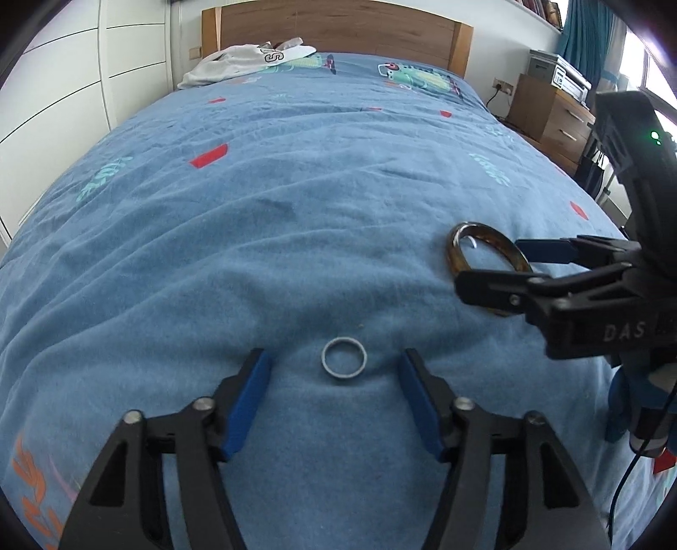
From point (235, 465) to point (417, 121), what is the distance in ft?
1.619

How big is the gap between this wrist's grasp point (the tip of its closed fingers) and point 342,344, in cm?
1.8

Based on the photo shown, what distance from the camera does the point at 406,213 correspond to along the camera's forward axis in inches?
6.88

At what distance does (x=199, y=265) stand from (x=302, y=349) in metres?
0.077

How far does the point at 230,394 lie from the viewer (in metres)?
0.077

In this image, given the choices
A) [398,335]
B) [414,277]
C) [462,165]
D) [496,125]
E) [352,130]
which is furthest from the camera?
[496,125]

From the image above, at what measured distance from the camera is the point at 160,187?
0.180 meters

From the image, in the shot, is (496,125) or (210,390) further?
(496,125)

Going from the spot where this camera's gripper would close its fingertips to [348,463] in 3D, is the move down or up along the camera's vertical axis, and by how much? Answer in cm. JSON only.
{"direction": "down", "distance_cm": 3.5}

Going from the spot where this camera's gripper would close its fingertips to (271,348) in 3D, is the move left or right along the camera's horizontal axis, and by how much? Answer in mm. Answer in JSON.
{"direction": "left", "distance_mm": 28}

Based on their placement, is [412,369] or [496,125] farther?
[496,125]

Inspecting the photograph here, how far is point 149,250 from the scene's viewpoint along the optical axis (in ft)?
0.438

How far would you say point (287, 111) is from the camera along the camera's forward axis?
32.6 cm

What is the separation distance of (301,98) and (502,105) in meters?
1.713

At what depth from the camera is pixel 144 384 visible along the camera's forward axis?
0.090 m

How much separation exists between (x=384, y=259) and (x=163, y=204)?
6.61 inches

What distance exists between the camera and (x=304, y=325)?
11.8 centimetres

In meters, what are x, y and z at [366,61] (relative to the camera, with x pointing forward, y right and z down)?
(0.817, 0.138, -0.973)

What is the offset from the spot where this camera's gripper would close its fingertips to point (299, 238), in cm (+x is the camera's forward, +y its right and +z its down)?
(2.0, -2.1, -6.2)

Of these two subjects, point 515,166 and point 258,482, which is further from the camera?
point 515,166

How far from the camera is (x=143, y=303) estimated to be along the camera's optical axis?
11.3 centimetres

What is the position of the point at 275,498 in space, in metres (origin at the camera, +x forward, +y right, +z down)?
(0.073, -0.023, 0.082)

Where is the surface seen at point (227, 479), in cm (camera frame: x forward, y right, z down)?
(7.4, -4.2, 7.6)

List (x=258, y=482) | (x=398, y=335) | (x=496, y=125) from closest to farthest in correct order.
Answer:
(x=258, y=482), (x=398, y=335), (x=496, y=125)

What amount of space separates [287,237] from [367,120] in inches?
11.46

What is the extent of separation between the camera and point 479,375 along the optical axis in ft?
0.355

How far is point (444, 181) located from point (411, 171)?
0.034 metres
